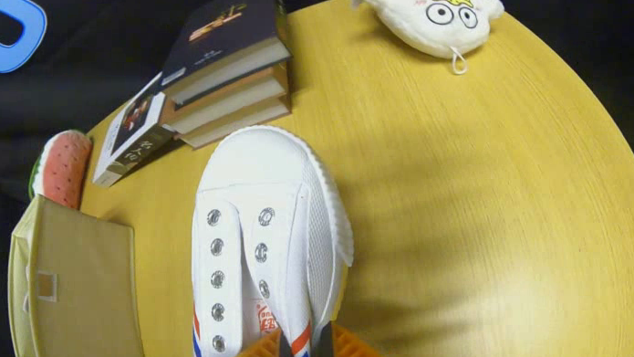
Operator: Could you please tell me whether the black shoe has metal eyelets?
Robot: The shoe is actually white rather than black, and it does have metal eyelets.
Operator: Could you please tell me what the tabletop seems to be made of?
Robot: Wood, or a wood-look material
Operator: i need the depth for the white canvas shoe at (265, 236)
Reply in plain English.
Robot: The distance between the camera and the white canvas shoe at (265, 236) comes out to 13.4 cm.
Operator: how far behind the spot at (380, 143), depth-wise, is the spot at (400, 50)? Reply in plain English.
Robot: The additional distance from the camera to the spot at (400, 50), beyond the spot at (380, 143), is 5.3 cm.
Operator: How far away from the viewer does the beige fabric storage box at (78, 292) sit? Reply in plain English.
Robot: Looking through the camera, the beige fabric storage box at (78, 292) is about 26.2 cm away.
Operator: The watermelon-slice plush at (61, 166) or the wooden table at (493, 236): which one is farther away from the camera? Reply in plain English.
Robot: Checking the watermelon-slice plush at (61, 166) against the wooden table at (493, 236), the farther from the camera turns out to be the watermelon-slice plush.
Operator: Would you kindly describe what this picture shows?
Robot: A shoe sits on a round table in front of a gripper, with some books, a beige box and plush toys around it.
